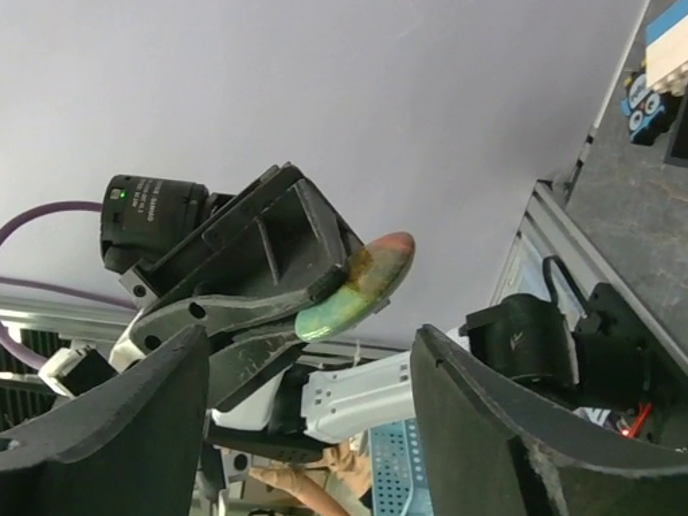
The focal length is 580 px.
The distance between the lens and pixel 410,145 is 72 cm.
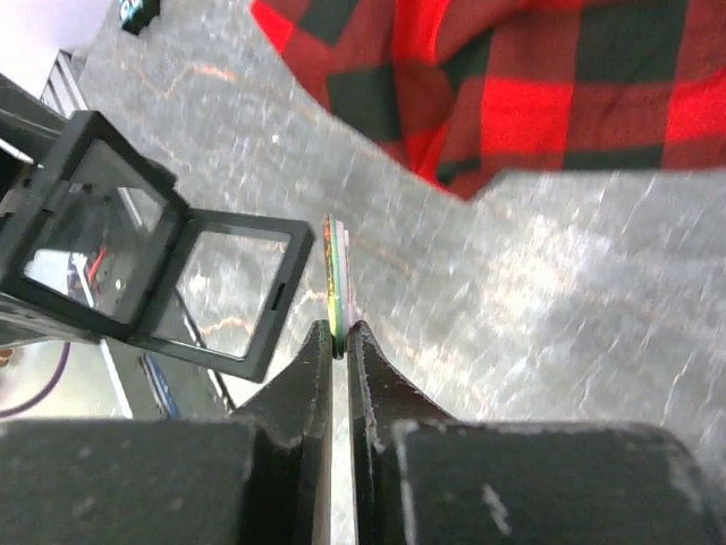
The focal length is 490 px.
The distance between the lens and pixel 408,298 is 28 cm.
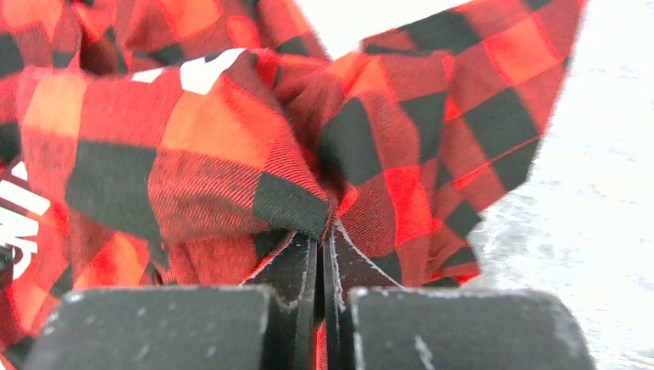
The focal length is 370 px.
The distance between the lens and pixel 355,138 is 16 cm.
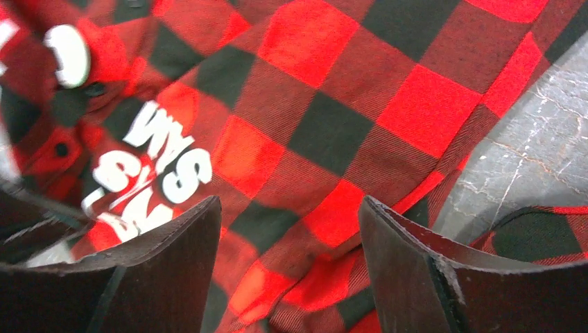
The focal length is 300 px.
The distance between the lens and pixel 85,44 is 21 cm.
